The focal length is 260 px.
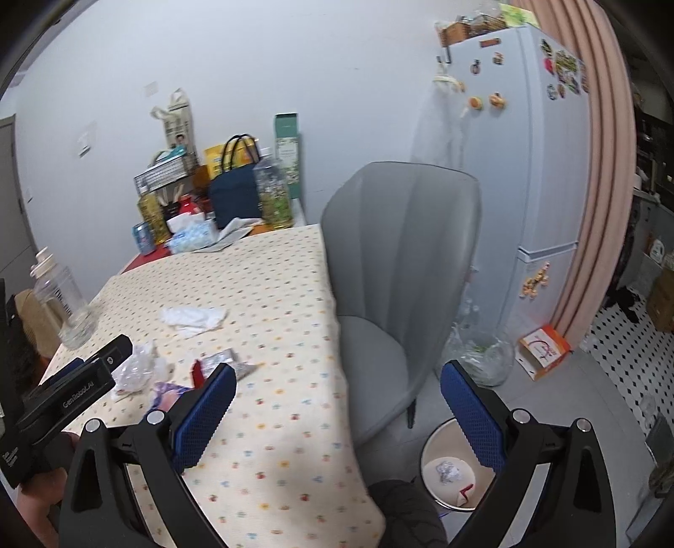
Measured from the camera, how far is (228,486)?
17.4cm

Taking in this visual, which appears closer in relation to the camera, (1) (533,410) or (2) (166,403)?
(2) (166,403)

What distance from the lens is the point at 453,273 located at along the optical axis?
0.432 meters

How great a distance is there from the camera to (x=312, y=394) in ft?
0.863

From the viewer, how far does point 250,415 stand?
24.3 cm

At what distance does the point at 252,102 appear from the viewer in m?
0.810

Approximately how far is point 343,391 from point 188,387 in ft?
0.616

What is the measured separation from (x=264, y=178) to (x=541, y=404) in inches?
54.11

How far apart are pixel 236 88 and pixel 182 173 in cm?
41.6

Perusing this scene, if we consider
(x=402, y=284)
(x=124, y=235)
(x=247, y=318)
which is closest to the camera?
(x=247, y=318)

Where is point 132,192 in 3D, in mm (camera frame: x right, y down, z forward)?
(-953, -452, 861)

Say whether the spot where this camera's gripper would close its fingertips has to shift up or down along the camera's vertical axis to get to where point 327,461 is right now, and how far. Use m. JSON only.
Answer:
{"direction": "down", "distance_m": 0.120}

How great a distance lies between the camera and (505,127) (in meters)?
0.638

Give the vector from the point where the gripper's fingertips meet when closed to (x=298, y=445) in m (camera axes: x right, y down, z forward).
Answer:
(-0.038, 0.113, 0.084)

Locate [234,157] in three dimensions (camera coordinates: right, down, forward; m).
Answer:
(-0.351, -0.453, 0.760)

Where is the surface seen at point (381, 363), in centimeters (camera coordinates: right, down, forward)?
(11.6, 19.3, 64.7)

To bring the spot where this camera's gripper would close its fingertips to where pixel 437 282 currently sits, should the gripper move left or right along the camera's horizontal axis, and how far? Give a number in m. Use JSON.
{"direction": "right", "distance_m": 0.202}

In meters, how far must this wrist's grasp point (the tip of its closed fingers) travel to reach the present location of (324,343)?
0.205

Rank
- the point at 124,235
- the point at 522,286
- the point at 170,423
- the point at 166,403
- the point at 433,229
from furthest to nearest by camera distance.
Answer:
the point at 124,235, the point at 522,286, the point at 433,229, the point at 166,403, the point at 170,423

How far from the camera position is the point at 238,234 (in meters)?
0.706

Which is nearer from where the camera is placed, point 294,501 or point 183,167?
point 294,501

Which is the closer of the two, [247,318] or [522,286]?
[247,318]

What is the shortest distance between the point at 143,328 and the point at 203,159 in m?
0.838

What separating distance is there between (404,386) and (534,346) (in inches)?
34.23

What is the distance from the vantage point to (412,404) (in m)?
0.768

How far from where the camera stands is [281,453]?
0.206m

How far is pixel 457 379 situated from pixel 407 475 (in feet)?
2.963
